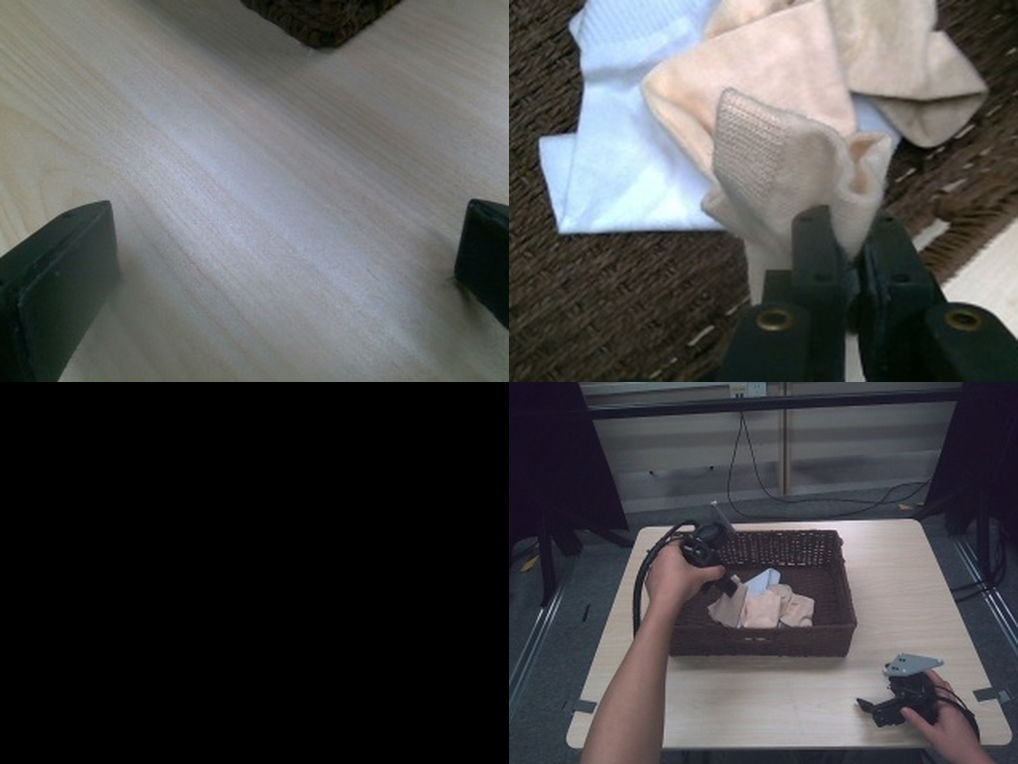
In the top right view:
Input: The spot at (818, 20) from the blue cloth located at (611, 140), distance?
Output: approx. 116 millimeters
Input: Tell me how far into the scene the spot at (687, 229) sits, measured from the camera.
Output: approx. 253 millimeters
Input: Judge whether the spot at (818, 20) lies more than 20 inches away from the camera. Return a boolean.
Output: false
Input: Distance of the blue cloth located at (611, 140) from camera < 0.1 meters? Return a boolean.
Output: false
